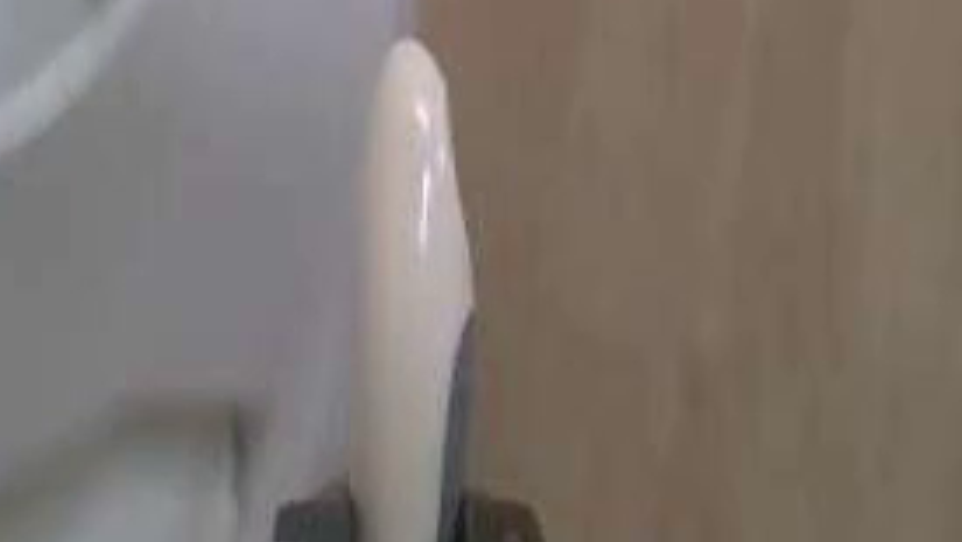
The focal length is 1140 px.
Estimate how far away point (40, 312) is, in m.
0.268
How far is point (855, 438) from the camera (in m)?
0.553
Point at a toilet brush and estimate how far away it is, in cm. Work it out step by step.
Location: (411, 340)
Opposite edges: (356, 349), (468, 355)
Size in the image = √((468 − 356)² + (355 − 349)²) = 112 px
Physical size ≈ 1.9 cm
Distance = focal length × physical size / size in the image = 1140 × 1.9 / 112 = 19.3 cm
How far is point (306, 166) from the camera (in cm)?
32.9
